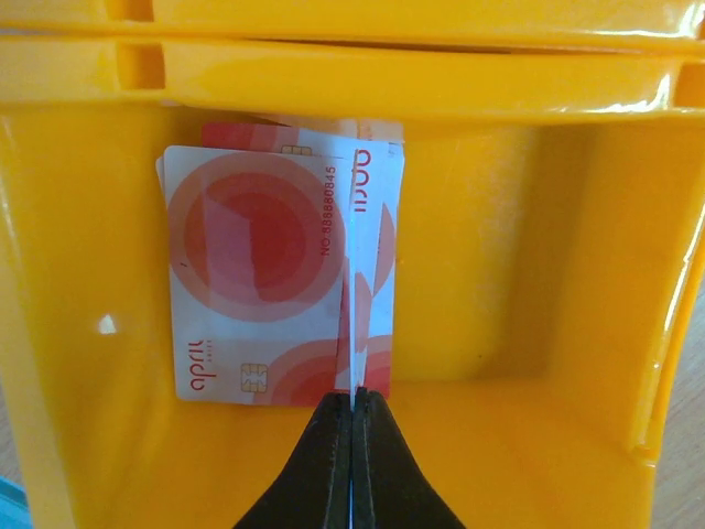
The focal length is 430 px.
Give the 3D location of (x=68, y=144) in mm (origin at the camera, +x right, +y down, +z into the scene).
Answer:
(-56, -23, 85)

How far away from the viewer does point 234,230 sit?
0.414 feet

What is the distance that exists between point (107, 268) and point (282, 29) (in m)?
0.071

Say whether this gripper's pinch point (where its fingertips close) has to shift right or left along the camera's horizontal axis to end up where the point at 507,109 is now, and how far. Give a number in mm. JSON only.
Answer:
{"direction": "right", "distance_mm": 26}

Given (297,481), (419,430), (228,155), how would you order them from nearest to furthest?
(297,481) < (228,155) < (419,430)

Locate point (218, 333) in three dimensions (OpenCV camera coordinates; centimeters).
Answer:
(-4.1, 2.3, 13.6)

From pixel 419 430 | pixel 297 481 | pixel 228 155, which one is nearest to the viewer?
pixel 297 481

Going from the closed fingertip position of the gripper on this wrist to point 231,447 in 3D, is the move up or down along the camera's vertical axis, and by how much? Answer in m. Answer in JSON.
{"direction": "down", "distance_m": 0.023}

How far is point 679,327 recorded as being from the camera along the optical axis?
0.409ft

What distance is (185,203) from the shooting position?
0.401 feet

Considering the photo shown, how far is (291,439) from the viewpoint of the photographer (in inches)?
5.37

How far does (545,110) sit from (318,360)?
0.326 feet

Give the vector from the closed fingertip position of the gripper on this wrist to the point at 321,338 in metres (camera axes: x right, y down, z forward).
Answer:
(-0.010, -0.009, 0.043)

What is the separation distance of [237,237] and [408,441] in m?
0.083

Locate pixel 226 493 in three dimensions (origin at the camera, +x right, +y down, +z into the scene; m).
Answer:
(-0.033, 0.063, 0.116)

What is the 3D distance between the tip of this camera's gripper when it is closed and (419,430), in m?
0.055

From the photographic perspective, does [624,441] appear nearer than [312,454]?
No

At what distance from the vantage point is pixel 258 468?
0.125m

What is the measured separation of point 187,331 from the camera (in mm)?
135

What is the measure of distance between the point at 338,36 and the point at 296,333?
0.304 ft

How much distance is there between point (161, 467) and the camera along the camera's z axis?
0.120 m

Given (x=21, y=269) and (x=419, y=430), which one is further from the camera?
(x=419, y=430)

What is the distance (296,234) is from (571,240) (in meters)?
0.100

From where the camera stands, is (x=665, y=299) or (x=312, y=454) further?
(x=665, y=299)

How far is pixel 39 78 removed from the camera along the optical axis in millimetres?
66

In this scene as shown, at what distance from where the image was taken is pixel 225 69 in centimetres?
6.8

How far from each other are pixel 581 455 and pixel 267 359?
103mm
